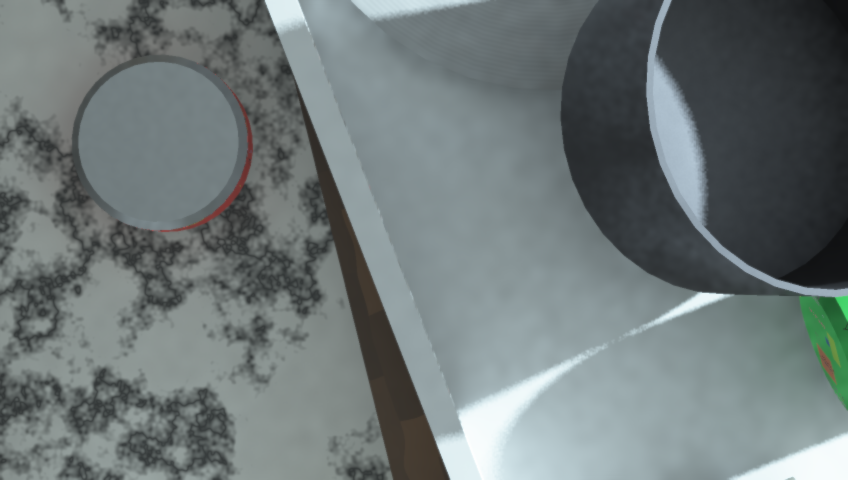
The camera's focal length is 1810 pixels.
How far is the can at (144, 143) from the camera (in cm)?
86.5
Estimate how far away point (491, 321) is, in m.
0.896
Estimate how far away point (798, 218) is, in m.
0.858
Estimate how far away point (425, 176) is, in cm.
89.8
